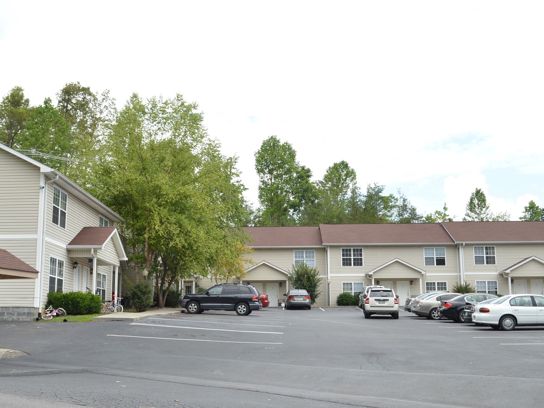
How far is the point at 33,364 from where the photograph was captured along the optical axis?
12.9m

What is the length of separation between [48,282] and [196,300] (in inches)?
351

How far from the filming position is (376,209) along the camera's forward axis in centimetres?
7481

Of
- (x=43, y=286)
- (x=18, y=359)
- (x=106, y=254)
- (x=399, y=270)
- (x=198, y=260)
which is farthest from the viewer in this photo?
(x=399, y=270)

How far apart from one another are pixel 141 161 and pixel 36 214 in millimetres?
11520

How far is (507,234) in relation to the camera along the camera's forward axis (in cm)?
5003

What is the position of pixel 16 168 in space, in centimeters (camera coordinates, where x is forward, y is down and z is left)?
(2368, -151, 1078)

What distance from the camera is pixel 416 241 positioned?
49227 mm

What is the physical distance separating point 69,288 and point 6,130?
30.1 metres

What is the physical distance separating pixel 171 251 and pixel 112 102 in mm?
26238

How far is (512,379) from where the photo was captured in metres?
12.2

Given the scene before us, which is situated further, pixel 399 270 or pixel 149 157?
pixel 399 270

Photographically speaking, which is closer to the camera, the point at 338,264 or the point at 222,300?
the point at 222,300

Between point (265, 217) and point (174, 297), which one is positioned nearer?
point (174, 297)

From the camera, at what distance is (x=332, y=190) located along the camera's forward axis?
78.0m

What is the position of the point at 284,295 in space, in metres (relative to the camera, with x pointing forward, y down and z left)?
(48.84, 7.83, -1.07)

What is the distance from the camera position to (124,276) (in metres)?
37.9

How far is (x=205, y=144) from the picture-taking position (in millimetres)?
37742

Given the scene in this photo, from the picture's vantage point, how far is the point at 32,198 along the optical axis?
23421 millimetres

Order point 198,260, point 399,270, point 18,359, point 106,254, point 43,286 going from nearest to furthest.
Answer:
point 18,359 < point 43,286 < point 106,254 < point 198,260 < point 399,270

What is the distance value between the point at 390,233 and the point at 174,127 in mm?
23158

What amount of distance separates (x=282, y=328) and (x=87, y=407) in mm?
15082

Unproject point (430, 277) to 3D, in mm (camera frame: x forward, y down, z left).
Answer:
(48949, 6172, -13281)
